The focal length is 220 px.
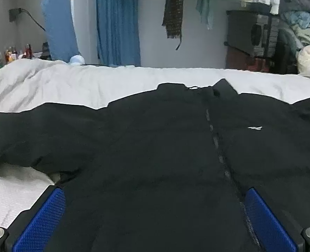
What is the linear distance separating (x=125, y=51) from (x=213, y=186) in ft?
6.473

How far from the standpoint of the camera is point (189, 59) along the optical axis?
228.6 cm

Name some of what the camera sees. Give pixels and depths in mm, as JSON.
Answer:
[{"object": "black puffer jacket", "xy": [177, 155], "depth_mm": 366}]

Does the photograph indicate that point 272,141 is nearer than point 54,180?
No

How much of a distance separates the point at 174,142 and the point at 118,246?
223 millimetres

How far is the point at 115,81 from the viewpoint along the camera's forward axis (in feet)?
2.460

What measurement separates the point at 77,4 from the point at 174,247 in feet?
4.837

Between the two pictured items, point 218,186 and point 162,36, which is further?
point 162,36

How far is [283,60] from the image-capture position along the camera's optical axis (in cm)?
160.6

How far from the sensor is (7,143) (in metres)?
0.321

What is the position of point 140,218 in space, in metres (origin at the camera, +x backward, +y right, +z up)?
(-0.255, -0.019, -0.117)

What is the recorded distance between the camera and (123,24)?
1.904 m

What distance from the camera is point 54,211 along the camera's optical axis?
97mm

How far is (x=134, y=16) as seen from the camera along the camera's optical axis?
74.04 inches

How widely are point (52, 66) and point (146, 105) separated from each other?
0.564 m

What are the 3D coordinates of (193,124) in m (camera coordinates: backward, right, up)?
(-0.447, 0.079, 0.002)

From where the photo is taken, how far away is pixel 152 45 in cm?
215.2
